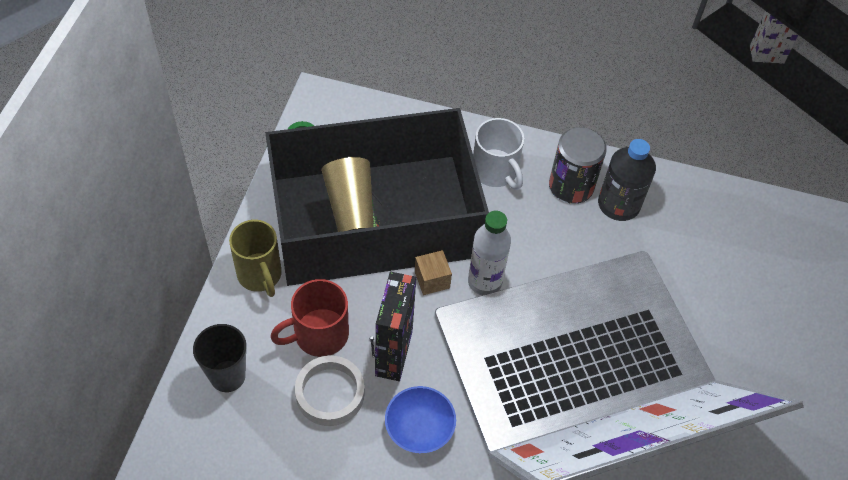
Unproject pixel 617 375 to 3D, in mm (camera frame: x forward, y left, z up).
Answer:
(1446, -276, -194)

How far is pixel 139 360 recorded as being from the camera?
212.8 centimetres

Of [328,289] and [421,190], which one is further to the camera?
[421,190]

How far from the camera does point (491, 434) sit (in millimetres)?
1391

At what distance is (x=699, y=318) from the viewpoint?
1.517 m

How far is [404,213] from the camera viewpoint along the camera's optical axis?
5.224ft

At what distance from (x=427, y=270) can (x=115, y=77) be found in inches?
25.10

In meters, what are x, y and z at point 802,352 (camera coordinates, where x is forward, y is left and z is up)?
(1.493, -0.558, -0.166)

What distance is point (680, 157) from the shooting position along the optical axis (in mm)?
2834

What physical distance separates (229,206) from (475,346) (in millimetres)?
1375

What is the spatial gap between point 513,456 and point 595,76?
1.870 m

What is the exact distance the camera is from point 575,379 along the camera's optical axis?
144.1cm

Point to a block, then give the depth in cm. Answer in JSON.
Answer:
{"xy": [433, 272], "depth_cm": 149.0}

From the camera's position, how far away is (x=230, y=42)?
2993mm

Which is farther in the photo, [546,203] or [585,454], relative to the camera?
[546,203]

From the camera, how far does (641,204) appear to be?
62.46 inches

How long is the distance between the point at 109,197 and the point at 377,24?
1460mm

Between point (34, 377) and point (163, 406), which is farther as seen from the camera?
point (34, 377)
